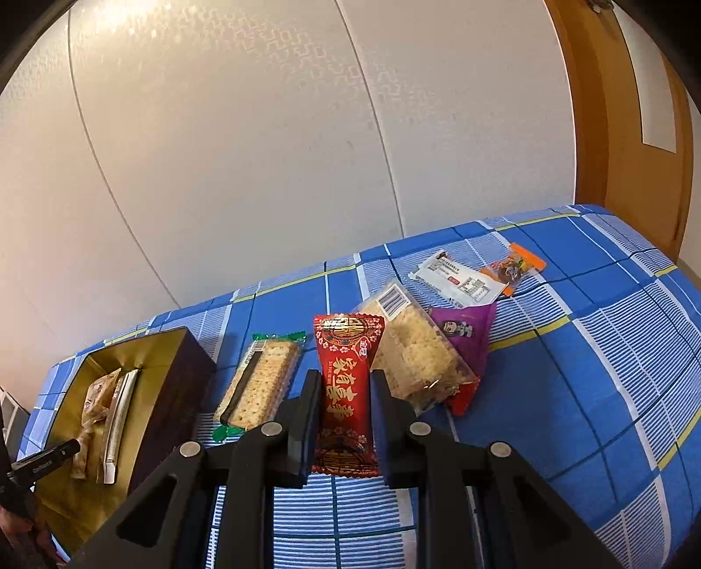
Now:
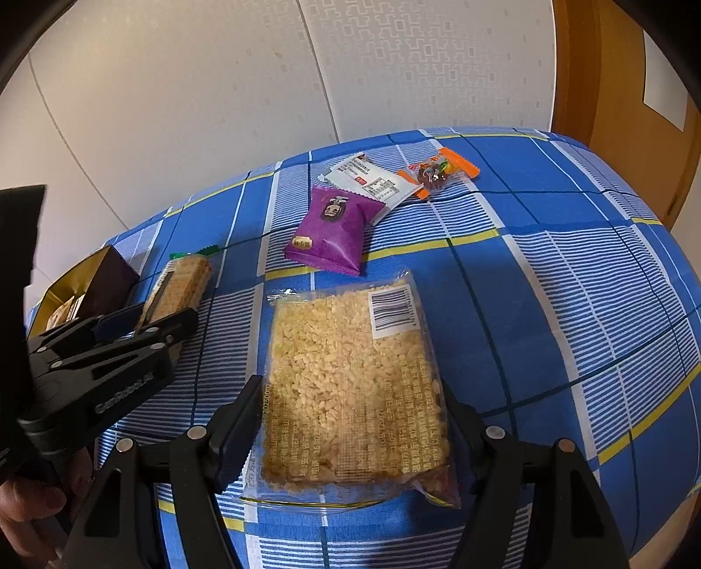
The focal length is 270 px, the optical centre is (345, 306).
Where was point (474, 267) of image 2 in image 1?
[558, 351]
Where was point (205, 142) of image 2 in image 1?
[274, 226]
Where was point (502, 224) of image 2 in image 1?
[570, 310]
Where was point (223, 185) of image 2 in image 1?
[299, 274]
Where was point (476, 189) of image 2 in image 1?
[544, 280]
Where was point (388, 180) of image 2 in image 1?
[478, 280]
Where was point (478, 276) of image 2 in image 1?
[563, 358]
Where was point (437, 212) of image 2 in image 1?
[521, 306]
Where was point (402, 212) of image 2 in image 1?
[495, 309]
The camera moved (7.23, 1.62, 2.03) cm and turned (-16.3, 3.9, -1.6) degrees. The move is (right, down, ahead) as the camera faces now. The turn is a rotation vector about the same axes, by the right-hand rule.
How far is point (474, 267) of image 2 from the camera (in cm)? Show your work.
Same point in image 1: (558, 351)
Lens distortion: too large to triangulate
Depth by eye ≈ 15.0 cm
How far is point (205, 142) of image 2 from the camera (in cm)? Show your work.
Same point in image 1: (274, 226)
Lens distortion: too large to triangulate
Depth by eye ≈ 27.4 cm
